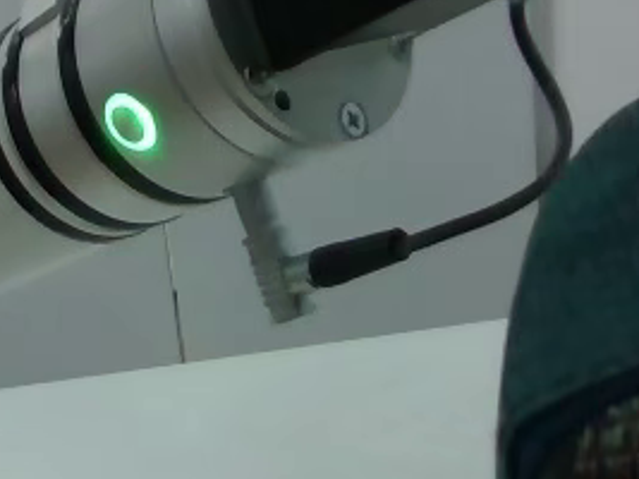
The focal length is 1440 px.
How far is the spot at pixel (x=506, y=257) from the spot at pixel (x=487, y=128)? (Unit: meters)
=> 0.13
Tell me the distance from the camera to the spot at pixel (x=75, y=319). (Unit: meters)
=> 1.38
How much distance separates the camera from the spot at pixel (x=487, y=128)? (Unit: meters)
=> 1.35
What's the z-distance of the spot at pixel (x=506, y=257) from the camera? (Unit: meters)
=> 1.39
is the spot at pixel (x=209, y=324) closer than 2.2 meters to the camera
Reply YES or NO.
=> YES.
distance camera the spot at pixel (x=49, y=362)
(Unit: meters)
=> 1.40
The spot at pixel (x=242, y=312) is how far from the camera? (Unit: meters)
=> 1.39
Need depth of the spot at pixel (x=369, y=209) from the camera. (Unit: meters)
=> 1.37
